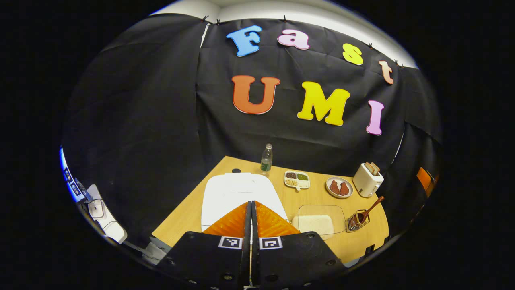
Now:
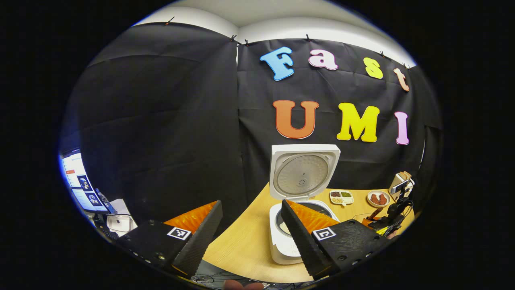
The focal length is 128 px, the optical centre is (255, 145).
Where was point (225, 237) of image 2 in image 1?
[173, 211]
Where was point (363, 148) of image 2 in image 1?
[327, 130]
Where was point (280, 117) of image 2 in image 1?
[237, 91]
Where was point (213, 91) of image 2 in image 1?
[173, 68]
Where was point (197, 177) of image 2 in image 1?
[155, 154]
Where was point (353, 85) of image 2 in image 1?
[323, 66]
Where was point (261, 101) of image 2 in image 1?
[221, 76]
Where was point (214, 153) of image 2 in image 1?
[170, 129]
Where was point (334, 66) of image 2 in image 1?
[306, 46]
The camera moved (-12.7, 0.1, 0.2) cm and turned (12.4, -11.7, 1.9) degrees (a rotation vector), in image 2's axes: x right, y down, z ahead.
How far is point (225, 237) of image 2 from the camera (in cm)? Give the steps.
In image 1: (173, 211)
Lens distortion: too large to triangulate
Depth ≈ 34.7 cm
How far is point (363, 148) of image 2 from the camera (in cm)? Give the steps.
In image 1: (327, 130)
Lens distortion: too large to triangulate
Depth ≈ 64.3 cm
